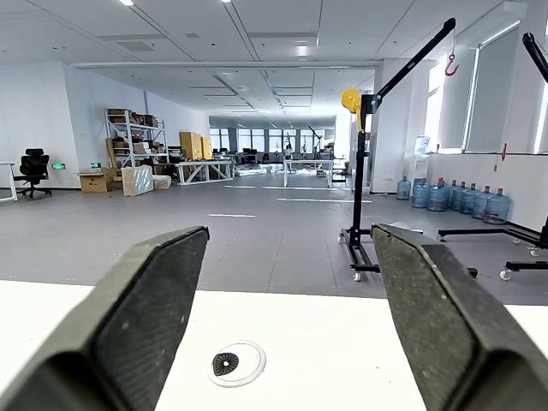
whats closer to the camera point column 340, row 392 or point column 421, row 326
Point column 421, row 326 is closer to the camera.
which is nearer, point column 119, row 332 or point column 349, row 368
It's point column 119, row 332.
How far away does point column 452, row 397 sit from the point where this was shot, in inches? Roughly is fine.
2 inches or so.
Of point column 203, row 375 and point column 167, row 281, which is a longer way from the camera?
Point column 203, row 375 is more distant.
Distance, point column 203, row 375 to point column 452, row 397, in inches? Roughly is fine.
I get 10 inches.
